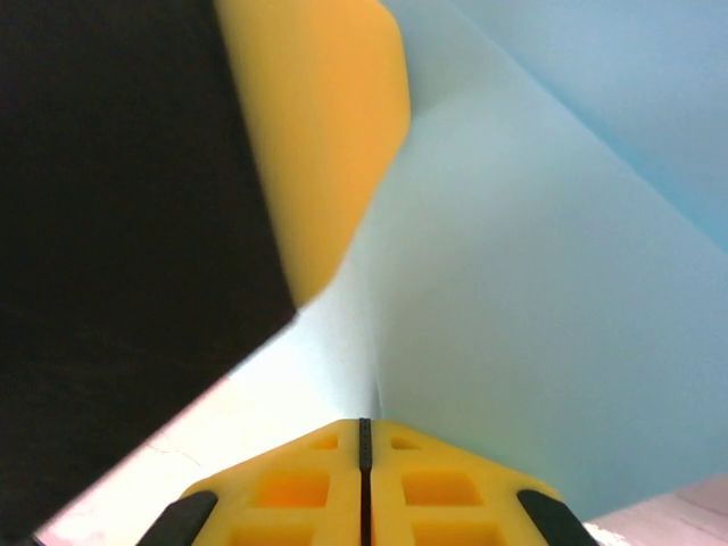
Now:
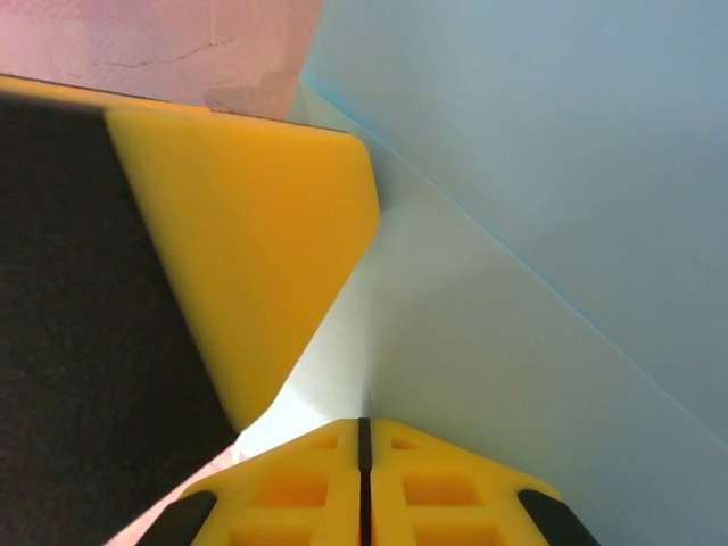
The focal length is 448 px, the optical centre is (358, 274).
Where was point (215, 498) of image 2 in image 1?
on the gripper
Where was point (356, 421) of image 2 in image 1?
on the gripper
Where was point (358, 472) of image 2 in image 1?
on the gripper
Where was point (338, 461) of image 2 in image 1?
on the gripper
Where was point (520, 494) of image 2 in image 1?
on the gripper
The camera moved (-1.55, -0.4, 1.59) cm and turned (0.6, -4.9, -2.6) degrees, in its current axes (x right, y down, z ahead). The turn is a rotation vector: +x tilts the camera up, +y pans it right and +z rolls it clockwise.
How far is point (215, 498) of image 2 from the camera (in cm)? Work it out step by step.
Match in image 1: it moves with the camera, so can't triangulate
Estimated depth ≈ 6.1 cm
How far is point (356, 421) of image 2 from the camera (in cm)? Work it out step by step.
Match in image 1: it moves with the camera, so can't triangulate
Estimated depth ≈ 8.7 cm
